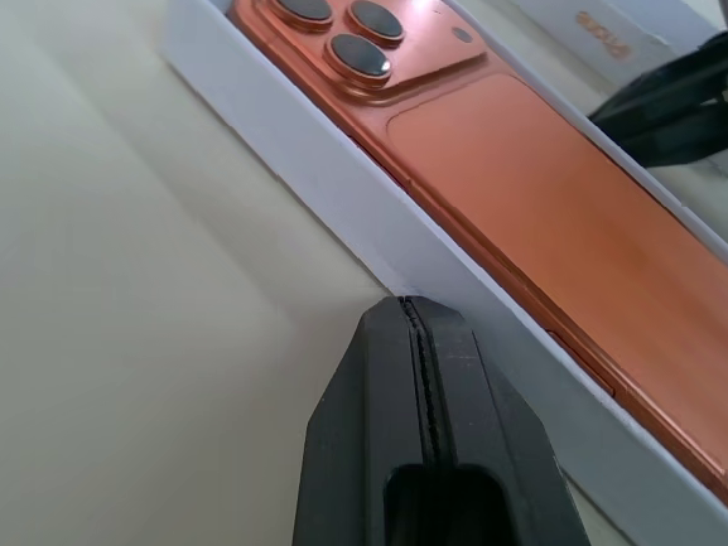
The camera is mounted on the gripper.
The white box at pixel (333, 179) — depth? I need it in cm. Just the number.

9.9

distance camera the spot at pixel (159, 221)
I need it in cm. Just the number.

9.6

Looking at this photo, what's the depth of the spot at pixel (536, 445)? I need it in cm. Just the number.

6.1

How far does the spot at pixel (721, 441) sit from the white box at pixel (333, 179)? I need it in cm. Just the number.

8.8

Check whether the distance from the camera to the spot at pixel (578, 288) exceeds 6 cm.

Yes.

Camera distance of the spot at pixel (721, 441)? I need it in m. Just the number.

0.091

